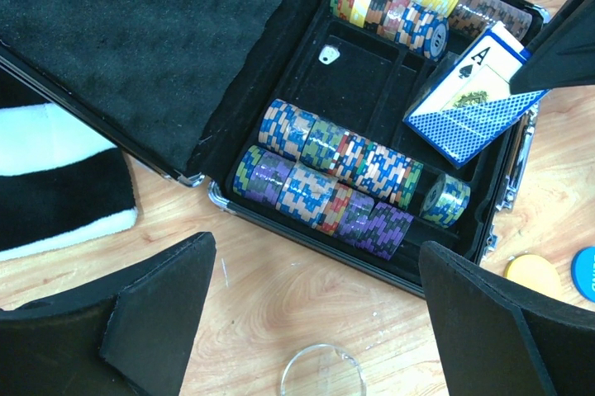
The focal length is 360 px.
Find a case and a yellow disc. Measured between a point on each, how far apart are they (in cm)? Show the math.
Case: at (359, 91), depth: about 32.6 cm
Yellow disc: at (531, 271), depth: about 30.6 cm
Gap across the image: about 21.9 cm
Depth gap = 32.6 - 30.6 = 2.0 cm
Straight-line distance = sqrt(gap across the image^2 + depth gap^2) = sqrt(21.9^2 + 2.0^2) = 22.0 cm
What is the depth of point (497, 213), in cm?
32.0
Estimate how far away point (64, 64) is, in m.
0.174
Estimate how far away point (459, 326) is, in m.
0.106
